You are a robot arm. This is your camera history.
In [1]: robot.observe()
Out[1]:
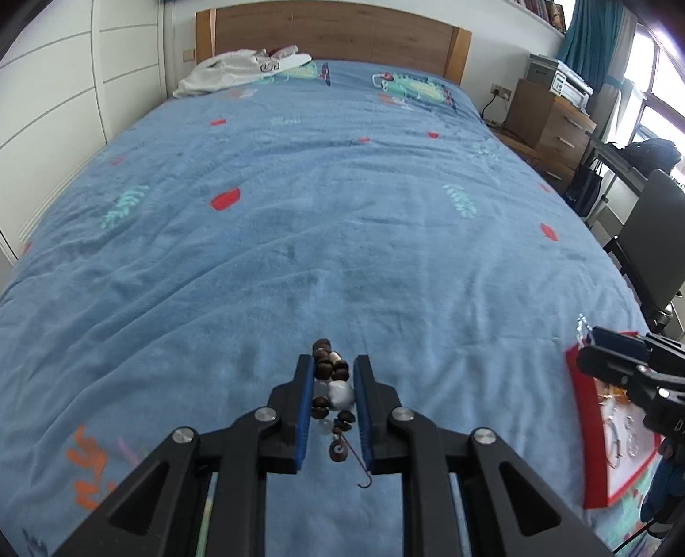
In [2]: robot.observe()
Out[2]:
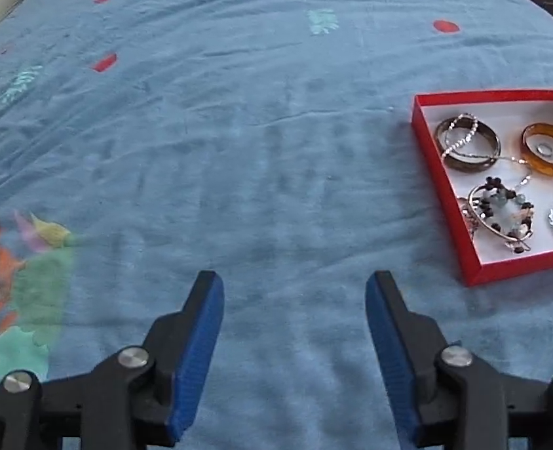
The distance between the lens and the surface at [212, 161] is 0.402m.
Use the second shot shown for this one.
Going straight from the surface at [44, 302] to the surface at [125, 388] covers 0.313m.
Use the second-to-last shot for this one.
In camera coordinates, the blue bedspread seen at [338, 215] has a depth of 0.314m.
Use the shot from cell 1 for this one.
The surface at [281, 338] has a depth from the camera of 0.210m.
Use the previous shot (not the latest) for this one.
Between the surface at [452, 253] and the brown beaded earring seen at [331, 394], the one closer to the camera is the brown beaded earring seen at [331, 394].
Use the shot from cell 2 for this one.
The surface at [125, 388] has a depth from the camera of 0.073m.
